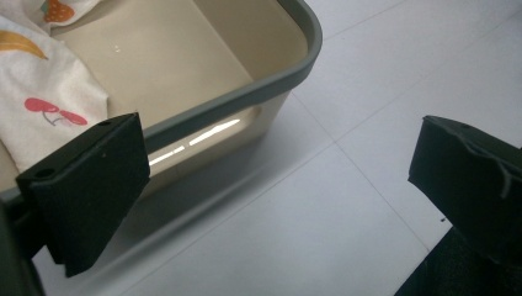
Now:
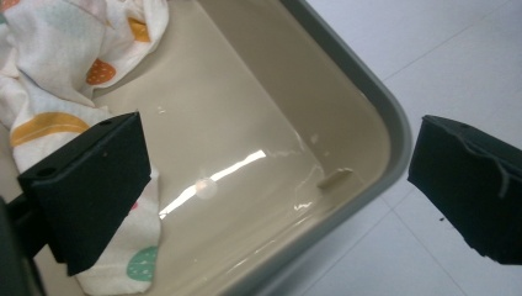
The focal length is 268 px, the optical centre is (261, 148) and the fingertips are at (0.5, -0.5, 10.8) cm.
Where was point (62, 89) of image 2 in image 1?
[12, 13]
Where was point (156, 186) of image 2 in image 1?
[105, 107]
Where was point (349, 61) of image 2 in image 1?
out of view
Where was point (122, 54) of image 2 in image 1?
out of view
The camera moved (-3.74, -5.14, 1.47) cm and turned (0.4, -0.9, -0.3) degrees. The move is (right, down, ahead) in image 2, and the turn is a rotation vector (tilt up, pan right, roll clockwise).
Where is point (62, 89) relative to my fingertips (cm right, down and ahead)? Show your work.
Match in image 1: (12, 13)
Lens distortion: small
Without the rotation = (12, 13) rotated by (-0.4, 0.9, 0.3) degrees = (21, 16)
Shift in y = 16 - 89 = -73 px
Pixels from centre = 16 - 148 = -132 px
Depth = (focal length * move down - pixels from centre * move ahead) / shift = (268 * (-5.14) - (-132) * 1.47) / (-73) = (-1377.52 - (-194.04)) / (-73) = -1183.48 / (-73) = 16.2 cm
Right of the camera = (x - centre x) * depth / focal length = (62 - 261) * 16.2 / 268 = -12.0 cm
Down from the camera = (y - centre y) * depth / focal length = (89 - 148) * 16.2 / 268 = -3.6 cm
Offset = (right, down, depth) - fingertips = (-12.0, -3.6, 16.2) - (0.5, -0.5, 10.8) = (-12.5, -3.1, 5.4) cm
Between the fingers? no
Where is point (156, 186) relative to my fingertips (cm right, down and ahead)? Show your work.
Match in image 1: (105, 107)
Lens distortion: small
Without the rotation = (105, 107) rotated by (-0.4, 0.9, 0.3) degrees = (111, 108)
Shift in y = 108 - 186 = -78 px
Pixels from centre = 108 - 148 = -40 px
Depth = (focal length * move down - pixels from centre * move ahead) / shift = (268 * (-5.14) - (-40) * 1.47) / (-78) = (-1377.52 - (-58.8)) / (-78) = -1318.72 / (-78) = 16.9 cm
Right of the camera = (x - centre x) * depth / focal length = (156 - 261) * 16.9 / 268 = -6.6 cm
Down from the camera = (y - centre y) * depth / focal length = (186 - 148) * 16.9 / 268 = 2.4 cm
Offset = (right, down, depth) - fingertips = (-6.6, 2.4, 16.9) - (0.5, -0.5, 10.8) = (-7.1, 2.9, 6.1) cm
Between the fingers? no
